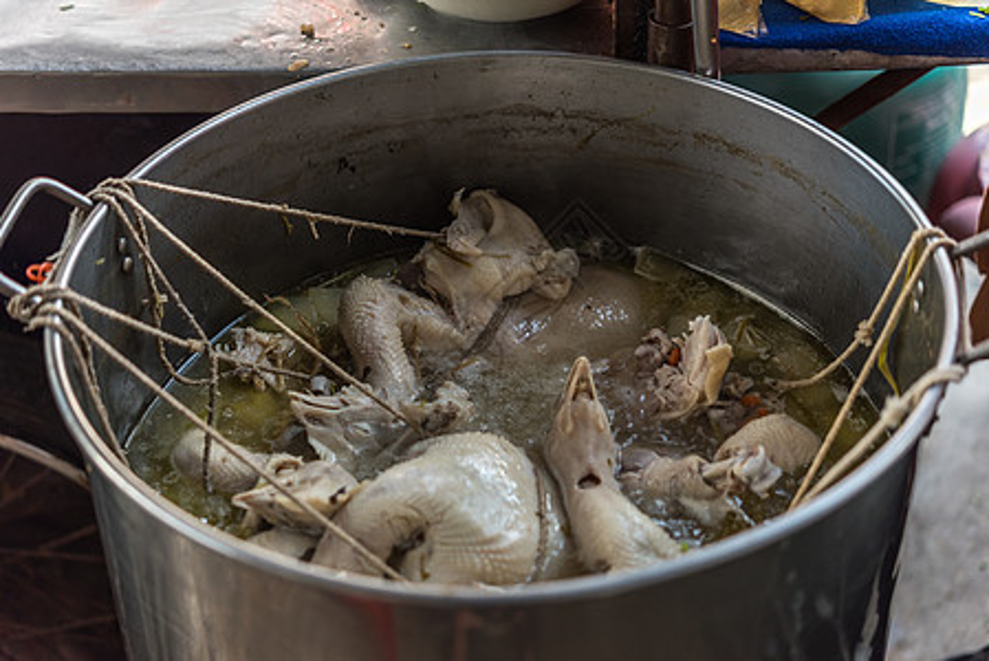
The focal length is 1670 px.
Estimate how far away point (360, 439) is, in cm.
108.9
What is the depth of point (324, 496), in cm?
97.1
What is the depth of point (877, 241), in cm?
110.1
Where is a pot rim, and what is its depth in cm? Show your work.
Pixel: (520, 593)
Edge pixels: (71, 428), (950, 362)
Span in the image = sqrt((950 - 71)^2 + (428 - 362)^2) = 881 px
Physical span: about 44.0 cm
Depth = focal length * physical span / span in the image = 1670 * 44.0 / 881 = 83.4 cm
